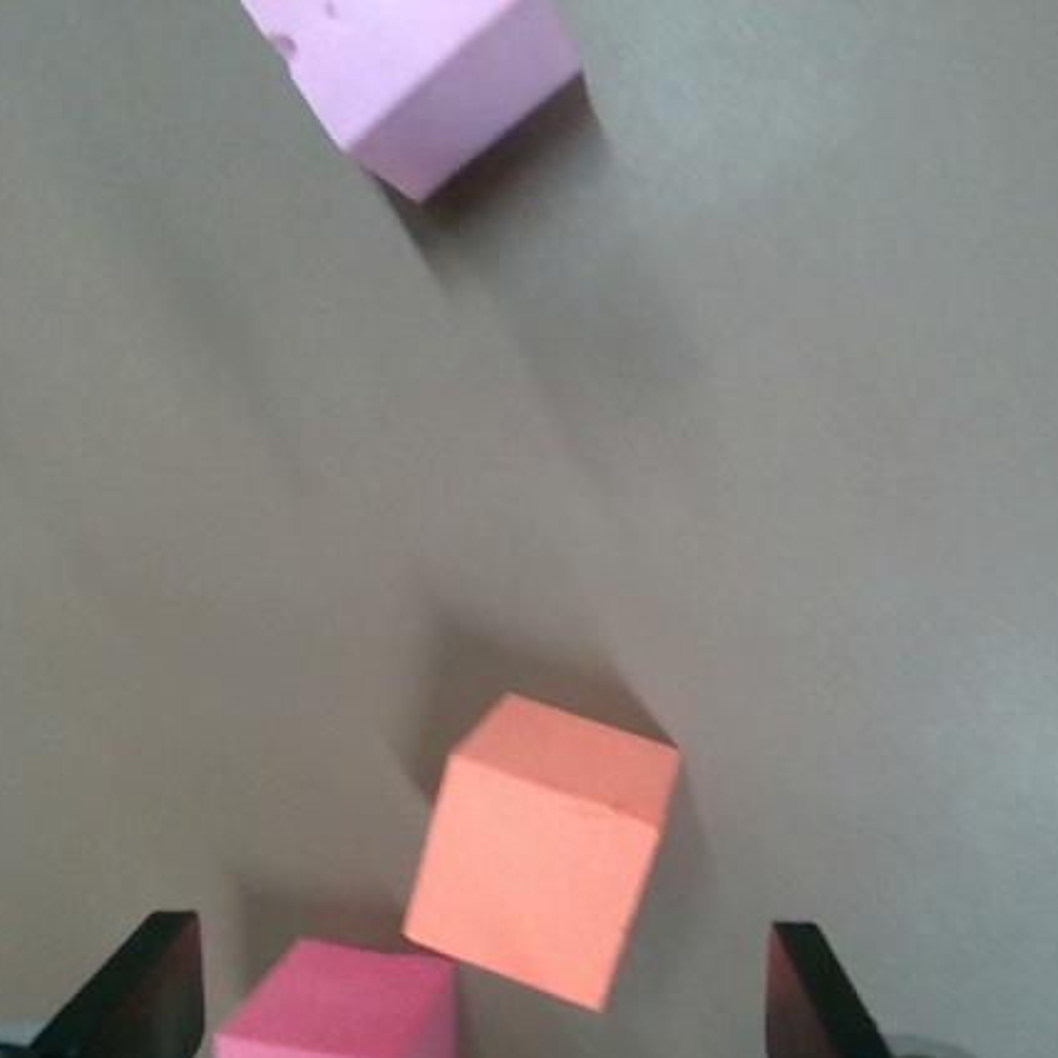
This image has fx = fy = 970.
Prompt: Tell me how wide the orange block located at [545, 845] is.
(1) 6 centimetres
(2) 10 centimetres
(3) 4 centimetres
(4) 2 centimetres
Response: 1

